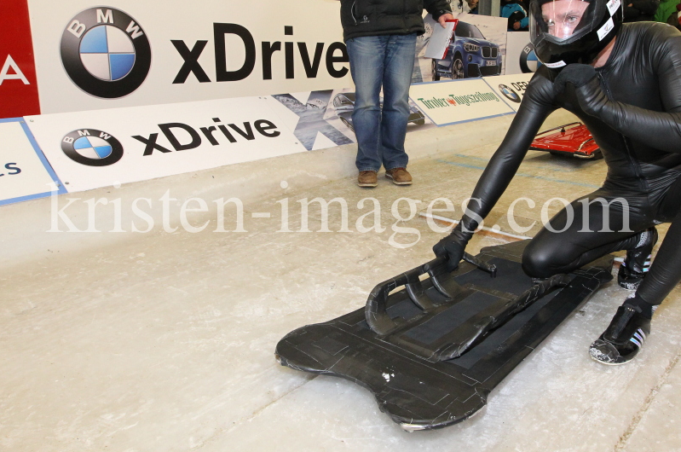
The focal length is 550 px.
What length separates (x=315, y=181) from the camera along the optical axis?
4.28 meters

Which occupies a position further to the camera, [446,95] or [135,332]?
[446,95]

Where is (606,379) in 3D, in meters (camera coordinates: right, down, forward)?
(0.84, 0.48, 1.75)

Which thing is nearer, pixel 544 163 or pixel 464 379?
pixel 464 379

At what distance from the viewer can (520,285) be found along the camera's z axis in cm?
225

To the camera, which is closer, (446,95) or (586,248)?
(586,248)

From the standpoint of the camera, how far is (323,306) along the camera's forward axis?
229 centimetres

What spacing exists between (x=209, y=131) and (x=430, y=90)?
9.50 feet

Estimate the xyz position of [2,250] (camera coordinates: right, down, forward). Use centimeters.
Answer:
(-175, 13, 285)

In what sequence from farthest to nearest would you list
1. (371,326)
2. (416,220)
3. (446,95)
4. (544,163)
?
(446,95)
(544,163)
(416,220)
(371,326)

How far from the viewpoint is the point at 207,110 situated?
168 inches

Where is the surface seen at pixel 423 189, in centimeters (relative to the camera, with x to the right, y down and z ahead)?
(62, -27, 409)

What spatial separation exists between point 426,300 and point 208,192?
2084 mm

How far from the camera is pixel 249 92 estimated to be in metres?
4.62

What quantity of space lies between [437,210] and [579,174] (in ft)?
5.59

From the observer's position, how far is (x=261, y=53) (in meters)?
4.65

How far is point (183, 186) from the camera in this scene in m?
3.62

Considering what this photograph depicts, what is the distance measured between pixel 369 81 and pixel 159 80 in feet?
5.14

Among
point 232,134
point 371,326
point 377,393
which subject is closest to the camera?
point 377,393

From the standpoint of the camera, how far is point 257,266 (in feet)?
8.91

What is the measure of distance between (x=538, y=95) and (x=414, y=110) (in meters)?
3.61

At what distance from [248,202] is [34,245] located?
4.42 ft

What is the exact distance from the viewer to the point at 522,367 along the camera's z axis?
1819 mm
